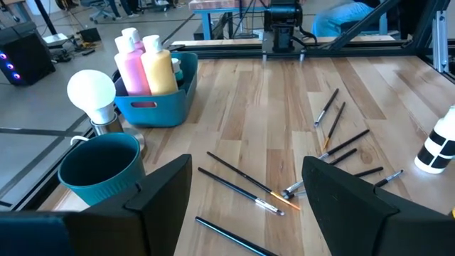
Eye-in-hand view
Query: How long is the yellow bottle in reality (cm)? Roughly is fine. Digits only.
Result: 10
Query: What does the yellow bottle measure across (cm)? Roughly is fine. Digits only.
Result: 5
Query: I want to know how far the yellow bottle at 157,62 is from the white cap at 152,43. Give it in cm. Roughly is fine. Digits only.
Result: 3
